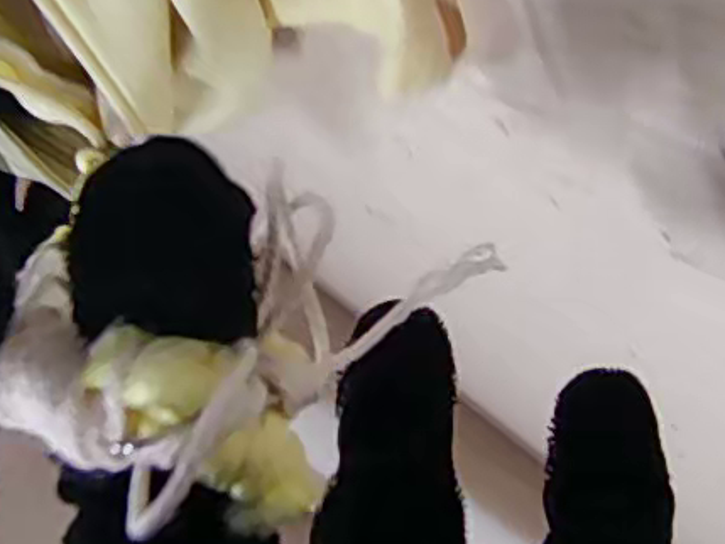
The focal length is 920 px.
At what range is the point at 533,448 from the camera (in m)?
0.450

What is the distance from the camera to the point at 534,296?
29.1 centimetres

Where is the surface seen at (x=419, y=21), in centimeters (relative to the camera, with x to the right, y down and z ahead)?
(1.2, -5.4, 19.2)

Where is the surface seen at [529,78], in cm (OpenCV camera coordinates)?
(3.5, -4.0, 18.6)

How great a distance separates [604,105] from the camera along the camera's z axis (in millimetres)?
170

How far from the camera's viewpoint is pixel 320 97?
0.986 ft

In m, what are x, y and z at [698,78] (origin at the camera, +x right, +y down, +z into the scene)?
(0.054, -0.031, 0.143)

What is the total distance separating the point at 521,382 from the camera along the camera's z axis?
0.391 metres

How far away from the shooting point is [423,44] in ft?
0.650

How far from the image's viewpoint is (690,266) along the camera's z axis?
0.195 meters

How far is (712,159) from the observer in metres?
0.157

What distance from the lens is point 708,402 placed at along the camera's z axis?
24.9cm
